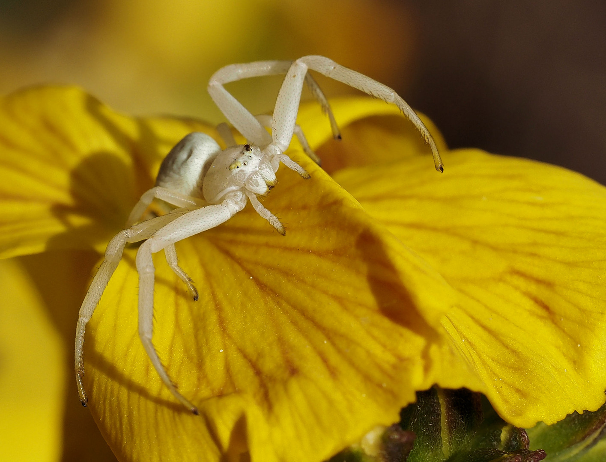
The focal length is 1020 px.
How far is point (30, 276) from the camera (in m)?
0.050
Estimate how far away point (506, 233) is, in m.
0.041
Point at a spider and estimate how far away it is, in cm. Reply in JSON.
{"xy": [220, 183], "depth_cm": 4.5}
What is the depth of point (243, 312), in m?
0.038
